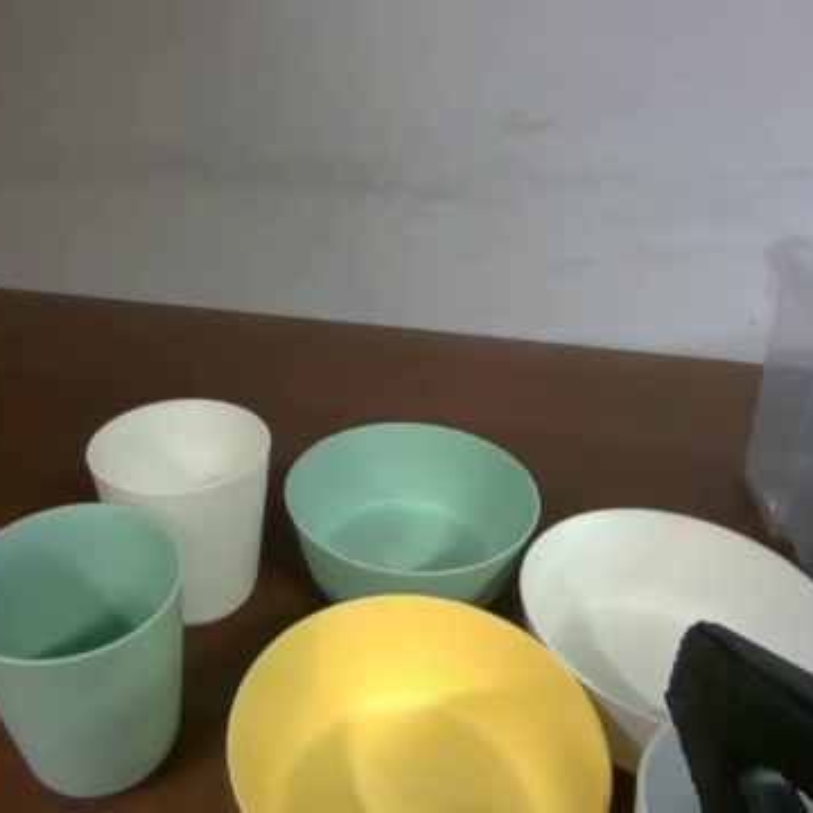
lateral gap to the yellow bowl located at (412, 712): Right 3.2 cm
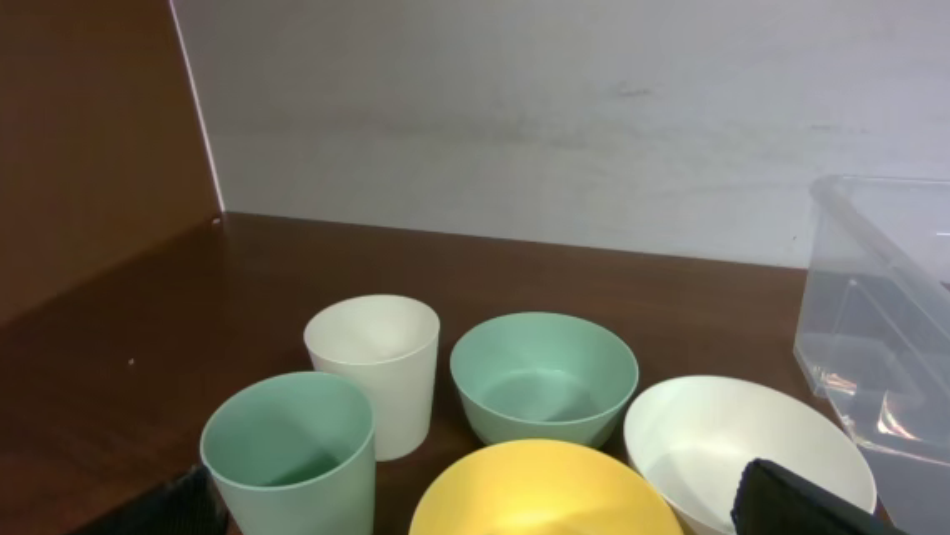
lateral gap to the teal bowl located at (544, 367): Right 4.4 cm
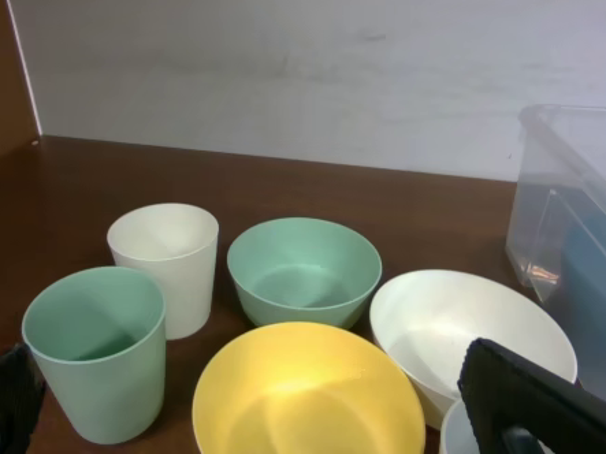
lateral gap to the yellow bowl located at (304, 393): Right 3.2 cm
